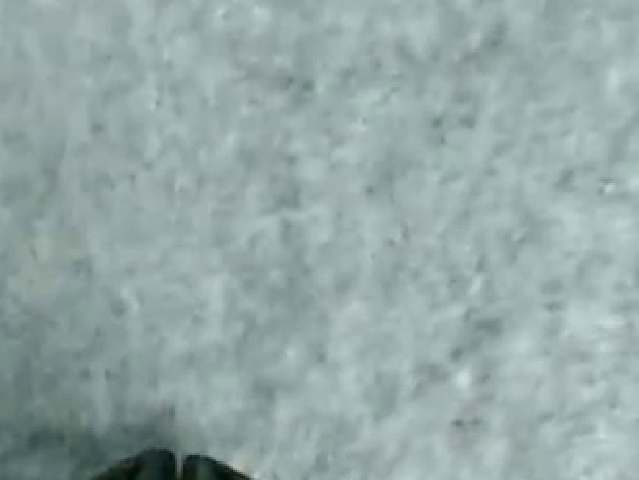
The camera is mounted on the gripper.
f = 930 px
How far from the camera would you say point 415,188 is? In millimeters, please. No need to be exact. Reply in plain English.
The camera is 132 millimeters from point 415,188.
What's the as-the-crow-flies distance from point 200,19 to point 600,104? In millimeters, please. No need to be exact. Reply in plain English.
~58 millimeters
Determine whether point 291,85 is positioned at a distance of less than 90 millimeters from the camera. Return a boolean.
false
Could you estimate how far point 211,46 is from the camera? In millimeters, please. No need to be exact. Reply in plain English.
Point 211,46 sits about 131 millimeters away.
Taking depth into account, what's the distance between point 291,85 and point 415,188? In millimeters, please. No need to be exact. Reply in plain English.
~23 millimeters
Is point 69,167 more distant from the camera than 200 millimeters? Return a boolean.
false
